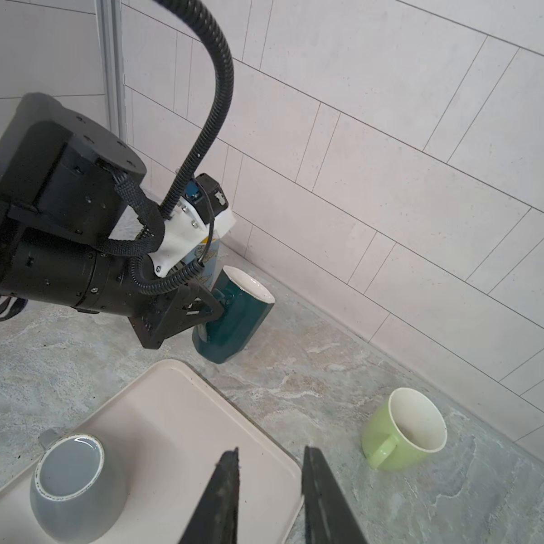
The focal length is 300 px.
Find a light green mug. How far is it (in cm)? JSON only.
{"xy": [405, 444], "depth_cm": 37.8}
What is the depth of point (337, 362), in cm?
56.6
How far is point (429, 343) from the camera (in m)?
0.583
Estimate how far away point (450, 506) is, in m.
0.445
